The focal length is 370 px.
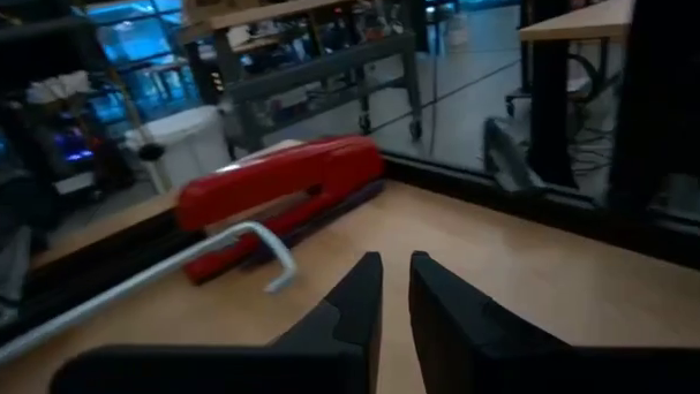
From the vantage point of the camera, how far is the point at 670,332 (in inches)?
6.10

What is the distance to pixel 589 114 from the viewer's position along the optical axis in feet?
7.323

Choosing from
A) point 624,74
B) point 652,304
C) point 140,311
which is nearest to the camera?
point 652,304

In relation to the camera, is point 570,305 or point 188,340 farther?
point 188,340

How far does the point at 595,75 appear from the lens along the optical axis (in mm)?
2209

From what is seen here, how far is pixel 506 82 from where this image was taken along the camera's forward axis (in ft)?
10.949

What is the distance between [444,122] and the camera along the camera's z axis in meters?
2.765

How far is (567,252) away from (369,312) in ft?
0.617

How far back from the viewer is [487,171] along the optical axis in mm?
279

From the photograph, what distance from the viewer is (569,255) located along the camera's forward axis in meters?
0.209

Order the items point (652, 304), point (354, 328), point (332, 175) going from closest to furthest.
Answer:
point (354, 328), point (652, 304), point (332, 175)

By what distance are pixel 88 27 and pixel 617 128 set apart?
678 mm

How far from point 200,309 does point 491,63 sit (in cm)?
433.4

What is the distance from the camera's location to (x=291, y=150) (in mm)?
302

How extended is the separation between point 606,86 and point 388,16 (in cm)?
142.9

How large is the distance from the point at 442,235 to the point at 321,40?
7.893ft

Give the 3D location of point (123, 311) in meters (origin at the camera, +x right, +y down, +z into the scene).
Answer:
(-0.152, 0.077, 0.251)

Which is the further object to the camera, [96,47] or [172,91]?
[172,91]

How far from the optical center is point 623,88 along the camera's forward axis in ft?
0.641

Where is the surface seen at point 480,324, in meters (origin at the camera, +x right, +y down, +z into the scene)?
(0.022, 0.022, 0.063)

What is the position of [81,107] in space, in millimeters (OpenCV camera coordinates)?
(-2113, -702, 2960)

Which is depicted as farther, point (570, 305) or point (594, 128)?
point (594, 128)

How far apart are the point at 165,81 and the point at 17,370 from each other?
3948 mm
